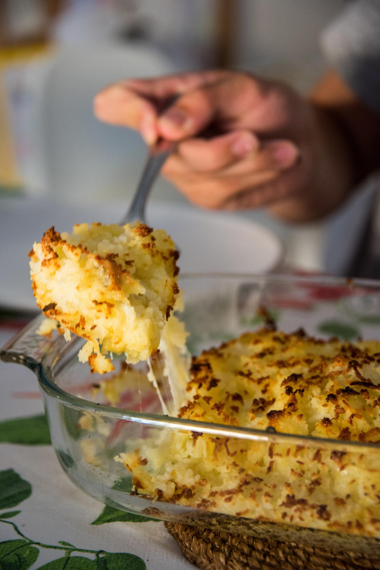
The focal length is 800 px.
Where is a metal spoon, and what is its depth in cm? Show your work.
Pixel: (148, 179)
Edge pixels: (122, 225), (165, 140)
Span in pixels = √((165 - 122)² + (225 - 140)²) = 95 px
Real span ≈ 5.5 cm
Depth = focal length · real span / span in pixels = 800 · 5.5 / 95 = 46.3 cm
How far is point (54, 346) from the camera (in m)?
0.366
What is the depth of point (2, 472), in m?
0.367
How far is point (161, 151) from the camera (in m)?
0.474
